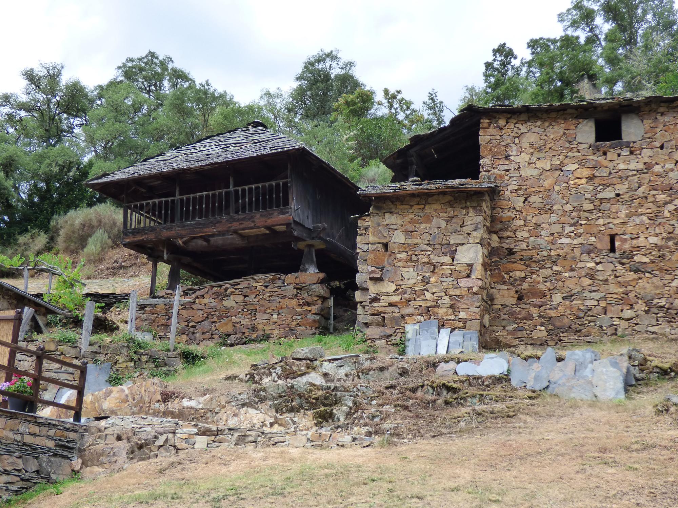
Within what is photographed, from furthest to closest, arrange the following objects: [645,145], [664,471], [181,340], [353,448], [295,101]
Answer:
[295,101] > [181,340] > [645,145] > [353,448] > [664,471]

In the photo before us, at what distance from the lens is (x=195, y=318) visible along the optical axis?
18688 millimetres

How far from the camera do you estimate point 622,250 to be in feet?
48.9

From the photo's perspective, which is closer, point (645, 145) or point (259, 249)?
point (645, 145)

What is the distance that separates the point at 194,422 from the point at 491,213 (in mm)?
7952

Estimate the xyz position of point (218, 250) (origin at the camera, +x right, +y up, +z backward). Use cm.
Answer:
(-340, 10, -2017)

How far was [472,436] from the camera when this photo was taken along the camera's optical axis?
10.2 metres

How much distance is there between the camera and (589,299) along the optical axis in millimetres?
14891

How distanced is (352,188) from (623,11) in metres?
17.8

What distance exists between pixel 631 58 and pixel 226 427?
22.3m

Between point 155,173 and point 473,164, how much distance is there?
331 inches

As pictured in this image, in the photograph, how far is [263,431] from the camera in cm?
1095

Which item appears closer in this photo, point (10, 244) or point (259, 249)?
point (259, 249)

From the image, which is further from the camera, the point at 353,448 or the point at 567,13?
the point at 567,13

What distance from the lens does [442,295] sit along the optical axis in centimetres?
1452

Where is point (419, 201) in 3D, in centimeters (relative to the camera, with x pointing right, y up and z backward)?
(172, 112, -1516)

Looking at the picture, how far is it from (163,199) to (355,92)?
16.6m

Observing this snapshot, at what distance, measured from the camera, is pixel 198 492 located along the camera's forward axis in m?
8.78

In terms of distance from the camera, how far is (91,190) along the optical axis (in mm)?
34625

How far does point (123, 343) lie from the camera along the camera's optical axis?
15.3 m

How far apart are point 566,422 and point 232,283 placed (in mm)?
10545

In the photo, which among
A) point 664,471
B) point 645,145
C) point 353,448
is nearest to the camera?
point 664,471

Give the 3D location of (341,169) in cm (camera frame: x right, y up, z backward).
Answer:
(12, 341, -2892)
